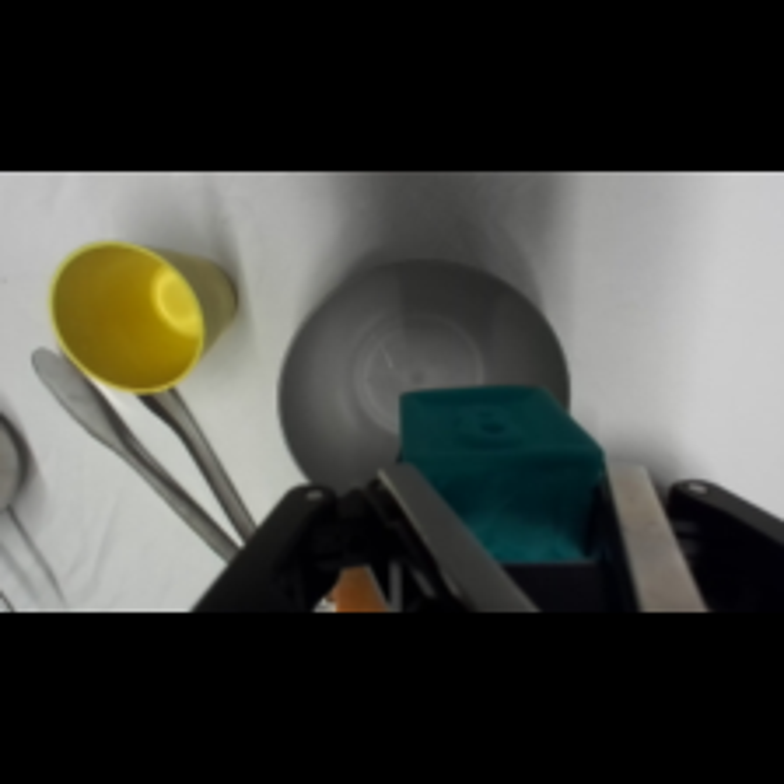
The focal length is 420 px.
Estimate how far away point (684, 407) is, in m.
0.31
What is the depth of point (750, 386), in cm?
30.8
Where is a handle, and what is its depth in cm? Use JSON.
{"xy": [169, 407], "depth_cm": 30.5}
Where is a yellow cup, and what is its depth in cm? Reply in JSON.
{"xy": [134, 320], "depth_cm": 27.1}
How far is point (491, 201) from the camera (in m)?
0.27
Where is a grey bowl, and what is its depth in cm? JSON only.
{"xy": [386, 334], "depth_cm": 29.0}
